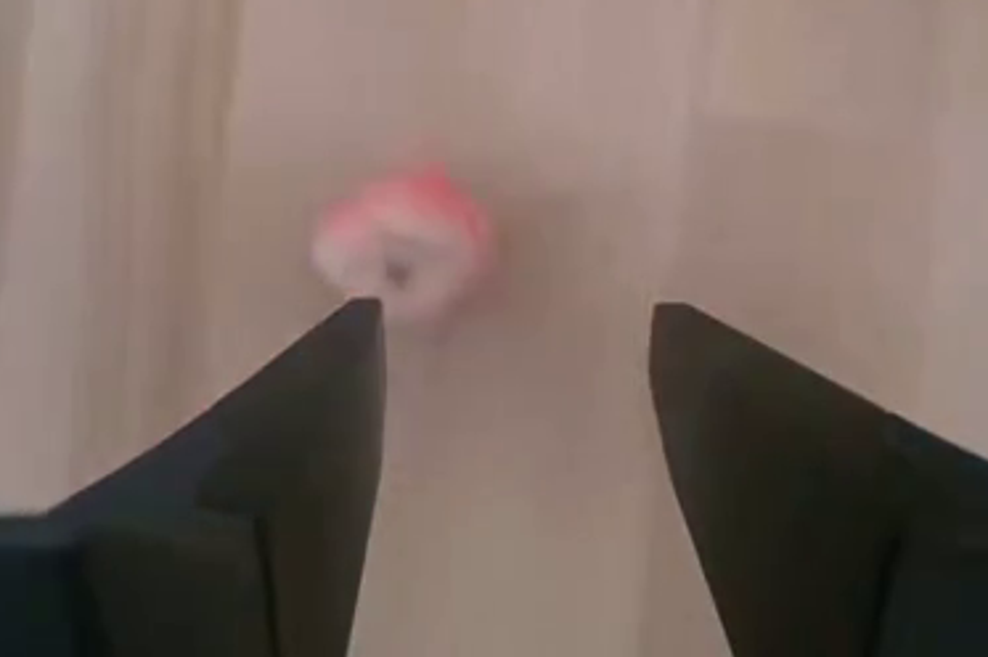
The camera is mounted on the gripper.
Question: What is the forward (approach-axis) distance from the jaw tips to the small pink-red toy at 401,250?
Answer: The small pink-red toy at 401,250: 1.9 inches.

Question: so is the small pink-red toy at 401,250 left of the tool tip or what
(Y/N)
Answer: Y

